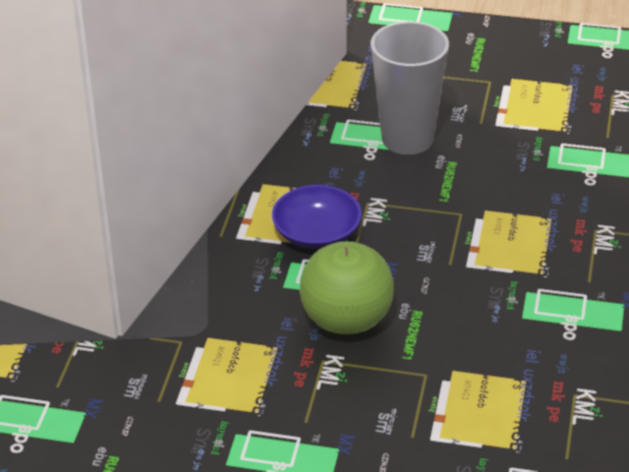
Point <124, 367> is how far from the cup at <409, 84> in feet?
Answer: 1.3 feet.
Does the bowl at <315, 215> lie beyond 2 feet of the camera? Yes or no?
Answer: Yes.
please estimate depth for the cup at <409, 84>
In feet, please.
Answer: 5.3 feet.
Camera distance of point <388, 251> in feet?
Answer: 5.2 feet.
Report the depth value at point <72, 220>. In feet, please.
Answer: 4.7 feet.
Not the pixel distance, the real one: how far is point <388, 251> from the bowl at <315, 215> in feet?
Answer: 0.3 feet.
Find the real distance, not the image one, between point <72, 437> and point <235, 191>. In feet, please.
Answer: 1.1 feet.
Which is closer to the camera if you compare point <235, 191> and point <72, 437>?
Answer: Point <72, 437>.
